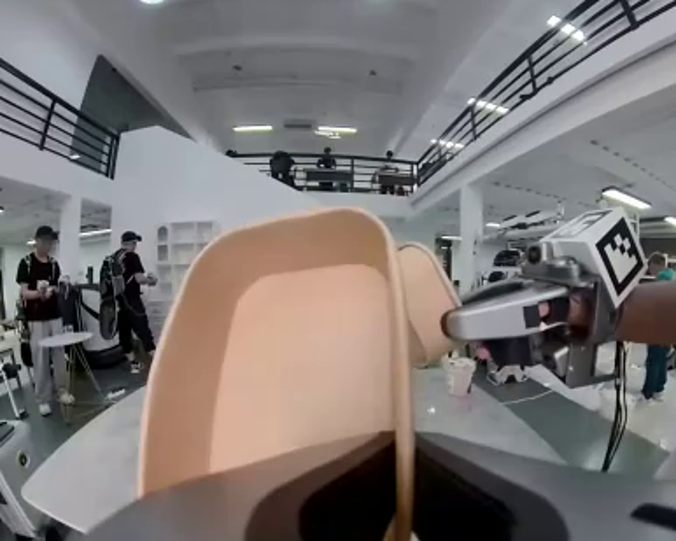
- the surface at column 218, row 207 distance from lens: 424 centimeters.
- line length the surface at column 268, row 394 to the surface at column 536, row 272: 26 centimeters.
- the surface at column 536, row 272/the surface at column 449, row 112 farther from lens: The surface at column 449, row 112.
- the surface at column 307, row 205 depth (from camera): 450 centimeters.
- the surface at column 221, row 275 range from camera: 17 centimeters.
